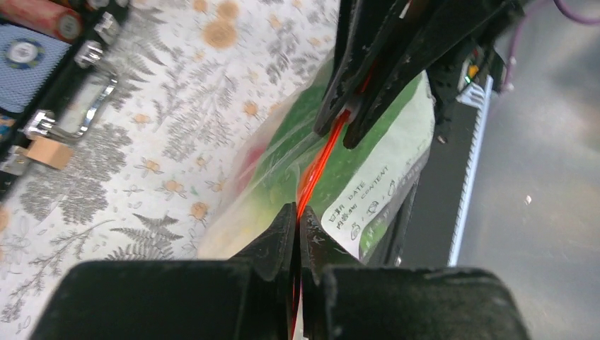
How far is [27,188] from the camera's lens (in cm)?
33.1

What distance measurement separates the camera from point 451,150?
0.390 meters

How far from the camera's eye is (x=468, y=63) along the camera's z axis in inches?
16.66

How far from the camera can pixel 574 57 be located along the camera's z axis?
17.85 inches

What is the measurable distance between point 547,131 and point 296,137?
420 mm

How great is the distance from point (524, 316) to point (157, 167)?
17.90 inches

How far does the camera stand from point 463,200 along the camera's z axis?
0.374 m

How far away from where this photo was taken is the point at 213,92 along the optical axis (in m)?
0.383

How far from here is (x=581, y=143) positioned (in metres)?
0.414

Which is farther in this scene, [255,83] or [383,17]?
[255,83]

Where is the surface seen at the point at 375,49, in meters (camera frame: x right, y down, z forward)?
(0.025, -0.043, 0.105)

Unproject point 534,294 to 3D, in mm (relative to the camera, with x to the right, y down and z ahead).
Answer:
(273, 141, 352)

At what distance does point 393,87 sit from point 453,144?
1.066 feet

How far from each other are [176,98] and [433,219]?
13.65 inches

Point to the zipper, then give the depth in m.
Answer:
(322, 159), 0.145 m

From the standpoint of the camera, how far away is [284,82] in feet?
1.302

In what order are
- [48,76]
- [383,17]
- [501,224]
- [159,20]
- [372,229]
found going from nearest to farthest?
[383,17] → [372,229] → [48,76] → [501,224] → [159,20]
